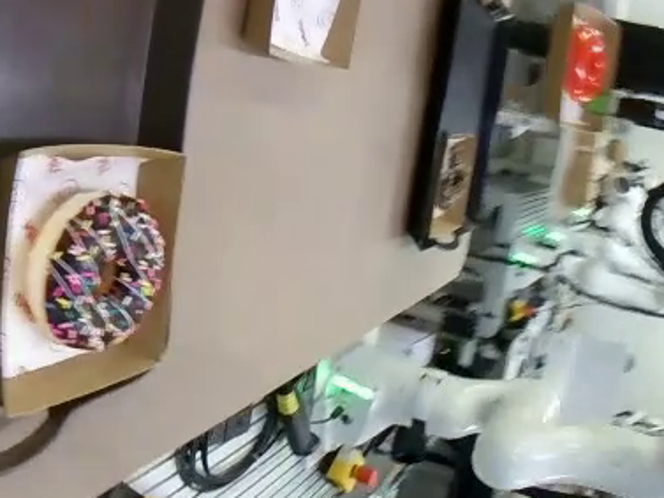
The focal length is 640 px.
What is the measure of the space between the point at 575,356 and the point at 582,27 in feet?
7.280

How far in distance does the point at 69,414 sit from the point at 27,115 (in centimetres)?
19.8

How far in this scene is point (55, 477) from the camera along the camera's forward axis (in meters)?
0.391

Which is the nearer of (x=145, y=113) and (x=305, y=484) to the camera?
(x=145, y=113)

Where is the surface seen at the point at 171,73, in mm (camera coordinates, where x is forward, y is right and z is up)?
(383, -101, 111)

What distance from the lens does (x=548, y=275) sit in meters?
2.610

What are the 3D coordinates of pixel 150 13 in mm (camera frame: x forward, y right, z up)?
(374, -115, 149)

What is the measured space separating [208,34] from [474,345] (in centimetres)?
233.4

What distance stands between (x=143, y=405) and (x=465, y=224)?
2.360 ft

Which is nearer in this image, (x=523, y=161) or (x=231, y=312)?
(x=231, y=312)

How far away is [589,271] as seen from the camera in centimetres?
274.7

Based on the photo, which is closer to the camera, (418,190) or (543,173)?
(418,190)

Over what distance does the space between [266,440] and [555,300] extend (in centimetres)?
216.3

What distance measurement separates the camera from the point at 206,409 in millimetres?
542

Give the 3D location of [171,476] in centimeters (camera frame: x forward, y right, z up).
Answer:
(75.2, -20.7, -28.1)

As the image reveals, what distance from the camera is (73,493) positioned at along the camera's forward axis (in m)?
0.408

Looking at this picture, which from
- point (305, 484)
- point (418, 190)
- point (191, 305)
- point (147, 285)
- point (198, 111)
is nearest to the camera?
point (147, 285)

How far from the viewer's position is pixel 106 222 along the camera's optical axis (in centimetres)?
33.7

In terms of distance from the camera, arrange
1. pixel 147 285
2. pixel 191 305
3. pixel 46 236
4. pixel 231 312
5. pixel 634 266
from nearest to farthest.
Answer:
pixel 46 236, pixel 147 285, pixel 191 305, pixel 231 312, pixel 634 266

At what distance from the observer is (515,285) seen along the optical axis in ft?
8.094

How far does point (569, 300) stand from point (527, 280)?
57.2 centimetres

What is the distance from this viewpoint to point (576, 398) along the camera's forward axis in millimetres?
2552

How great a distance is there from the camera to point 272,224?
566 millimetres
